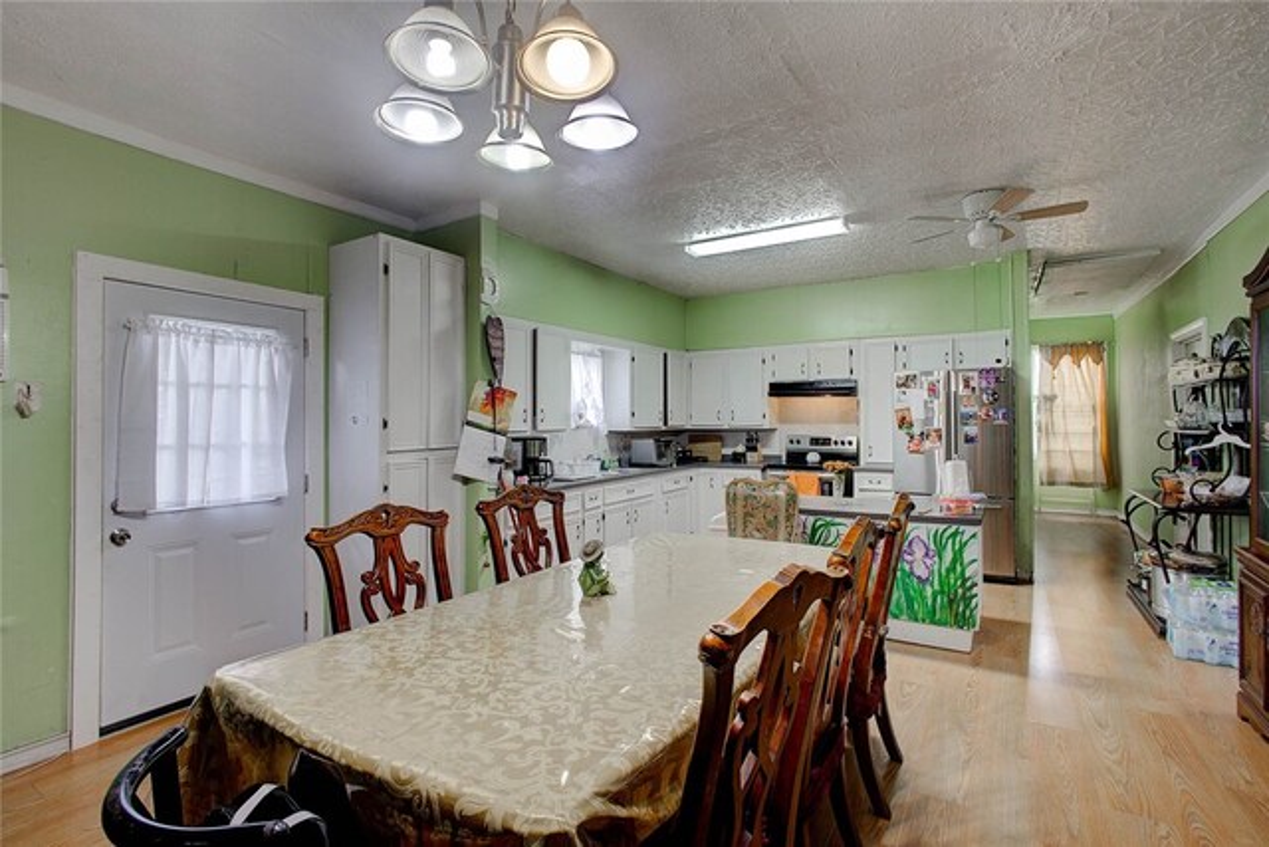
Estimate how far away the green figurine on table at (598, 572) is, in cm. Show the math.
Edge pixels: (587, 541), (600, 597)
Physical span ≈ 17.9 cm
Span in the image = sqrt((600 - 587)^2 + (597 - 541)^2) = 57 px
Focal length ≈ 610 px
Depth = focal length * physical span / span in the image = 610 * 17.9 / 57 = 191.6 cm
